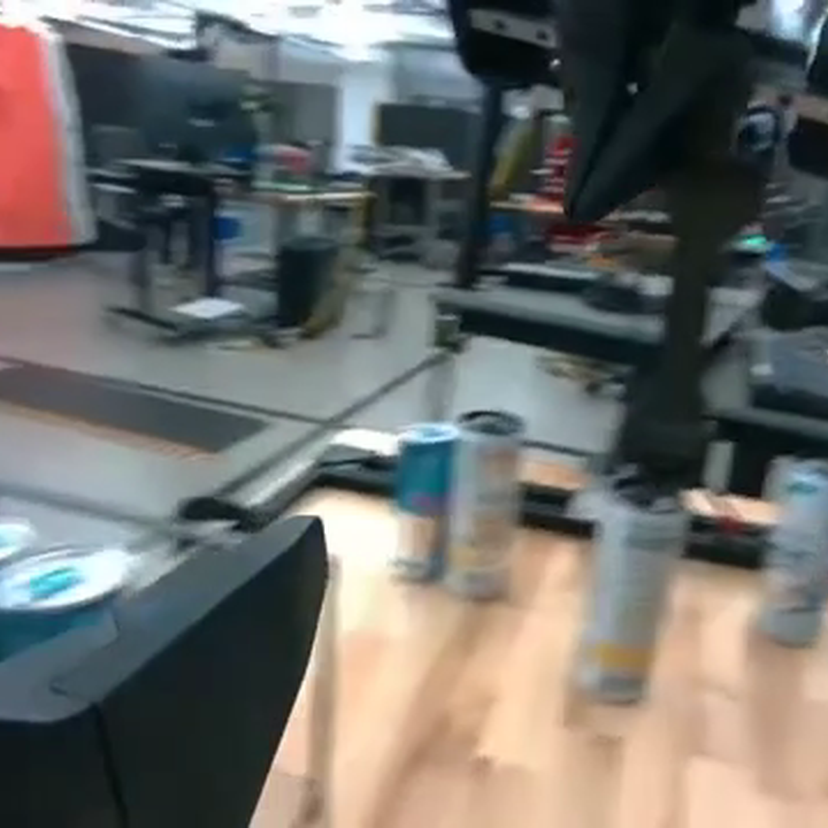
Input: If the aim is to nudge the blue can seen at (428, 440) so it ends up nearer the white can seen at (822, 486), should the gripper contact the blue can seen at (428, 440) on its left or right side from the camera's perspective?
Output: Left.
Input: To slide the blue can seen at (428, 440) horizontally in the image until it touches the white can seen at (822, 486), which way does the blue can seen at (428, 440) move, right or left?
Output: Right.
